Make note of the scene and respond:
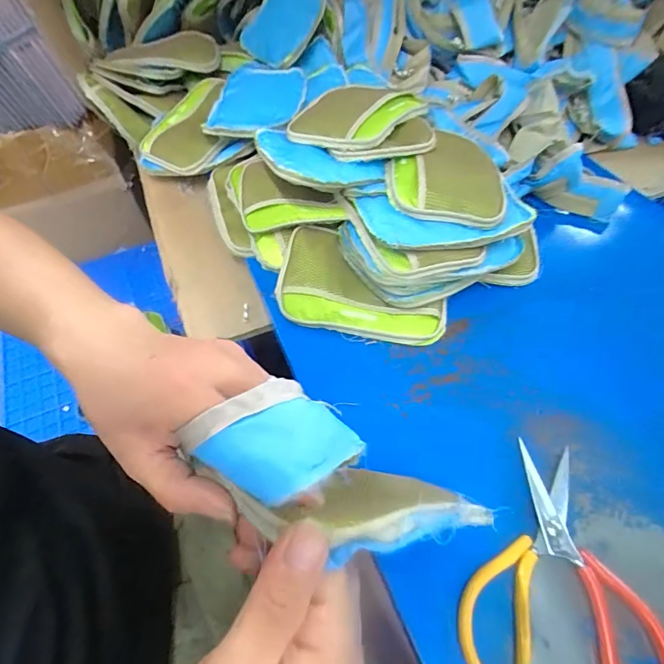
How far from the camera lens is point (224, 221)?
0.541m

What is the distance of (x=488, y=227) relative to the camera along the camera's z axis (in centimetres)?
45.7

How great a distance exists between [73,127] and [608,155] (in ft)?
3.321

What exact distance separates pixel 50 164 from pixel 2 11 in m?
0.251

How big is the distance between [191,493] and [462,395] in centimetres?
28.9

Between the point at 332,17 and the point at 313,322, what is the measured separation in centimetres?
50.6

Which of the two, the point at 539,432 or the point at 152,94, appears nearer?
the point at 539,432

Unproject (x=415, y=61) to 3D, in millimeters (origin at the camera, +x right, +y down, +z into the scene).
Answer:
(131, -426, 645)

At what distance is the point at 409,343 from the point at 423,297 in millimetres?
52

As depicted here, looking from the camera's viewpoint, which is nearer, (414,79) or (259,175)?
(259,175)

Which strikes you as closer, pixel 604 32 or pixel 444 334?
pixel 444 334

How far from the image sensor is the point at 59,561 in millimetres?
229

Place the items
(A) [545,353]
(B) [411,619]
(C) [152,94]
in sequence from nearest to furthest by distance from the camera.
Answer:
(B) [411,619] < (A) [545,353] < (C) [152,94]

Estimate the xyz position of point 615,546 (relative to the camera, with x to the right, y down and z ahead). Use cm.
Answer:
(23.4, 17.7, 33.8)

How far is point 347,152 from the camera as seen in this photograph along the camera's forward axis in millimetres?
470

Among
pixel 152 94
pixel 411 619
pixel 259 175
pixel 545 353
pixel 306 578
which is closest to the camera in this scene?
pixel 306 578

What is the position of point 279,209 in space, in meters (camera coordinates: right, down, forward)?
(-0.062, -0.145, 0.483)

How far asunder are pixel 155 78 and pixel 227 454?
2.298ft

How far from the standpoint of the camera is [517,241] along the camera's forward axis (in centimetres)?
46.5

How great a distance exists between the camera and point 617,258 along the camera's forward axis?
535 mm

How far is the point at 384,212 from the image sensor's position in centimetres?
45.3

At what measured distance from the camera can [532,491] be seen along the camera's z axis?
355 mm

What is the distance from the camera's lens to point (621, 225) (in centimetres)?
55.5
